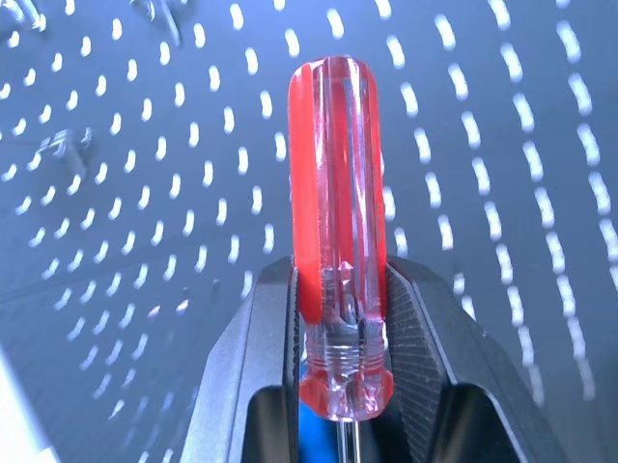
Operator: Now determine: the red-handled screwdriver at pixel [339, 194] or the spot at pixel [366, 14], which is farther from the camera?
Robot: spot at pixel [366, 14]
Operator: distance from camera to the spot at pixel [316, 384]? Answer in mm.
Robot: 93
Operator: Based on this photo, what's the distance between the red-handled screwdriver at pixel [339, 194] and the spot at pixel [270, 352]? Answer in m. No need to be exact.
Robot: 0.04
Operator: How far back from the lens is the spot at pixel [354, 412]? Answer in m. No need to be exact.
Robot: 0.09
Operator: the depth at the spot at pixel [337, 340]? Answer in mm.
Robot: 90
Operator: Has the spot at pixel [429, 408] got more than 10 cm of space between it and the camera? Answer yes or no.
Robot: No
